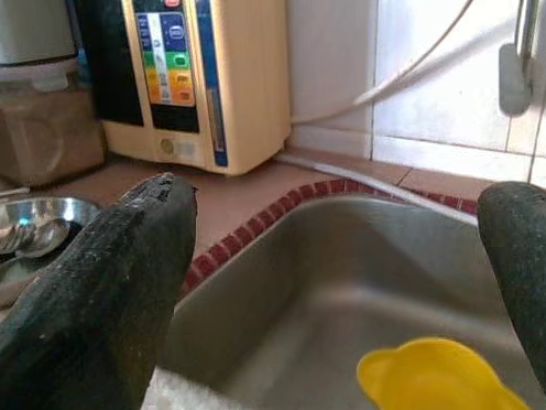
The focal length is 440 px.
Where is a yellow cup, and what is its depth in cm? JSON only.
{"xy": [446, 401], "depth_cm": 40.3}
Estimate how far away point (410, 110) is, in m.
0.54
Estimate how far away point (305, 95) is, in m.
0.61
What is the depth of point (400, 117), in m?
0.55
